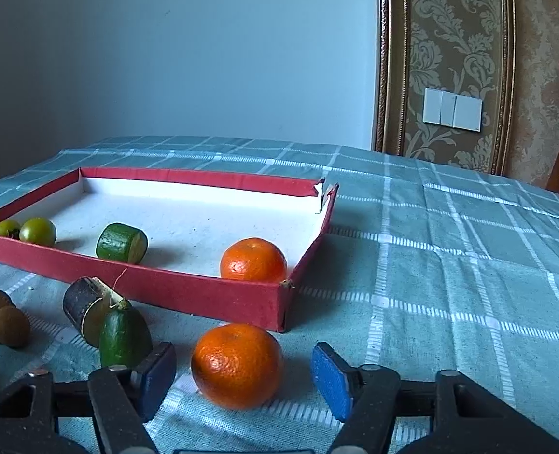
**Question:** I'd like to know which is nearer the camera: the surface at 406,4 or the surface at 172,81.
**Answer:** The surface at 406,4 is nearer the lens.

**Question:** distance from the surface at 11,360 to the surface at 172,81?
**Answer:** I'd say 879 millimetres.

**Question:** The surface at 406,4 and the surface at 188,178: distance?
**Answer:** roughly 734 millimetres

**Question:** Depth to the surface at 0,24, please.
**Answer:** About 765 millimetres.

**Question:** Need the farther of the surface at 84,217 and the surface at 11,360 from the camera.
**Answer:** I think the surface at 84,217.

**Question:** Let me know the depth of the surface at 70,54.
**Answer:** Its depth is about 846 millimetres.

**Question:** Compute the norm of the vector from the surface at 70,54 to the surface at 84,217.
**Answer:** Straight line: 809 millimetres.

